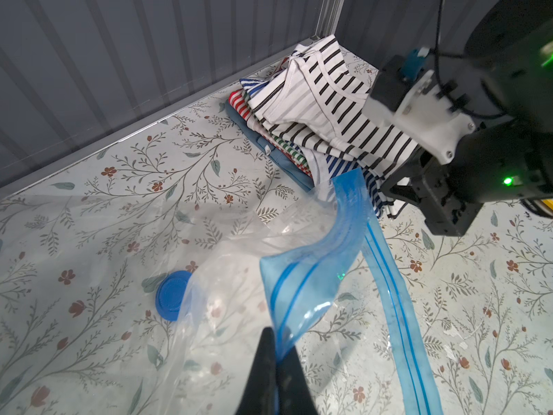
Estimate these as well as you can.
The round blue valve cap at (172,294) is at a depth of 27.2 cm.
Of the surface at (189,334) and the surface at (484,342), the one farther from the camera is the surface at (484,342).
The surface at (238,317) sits 27.5 cm from the camera.
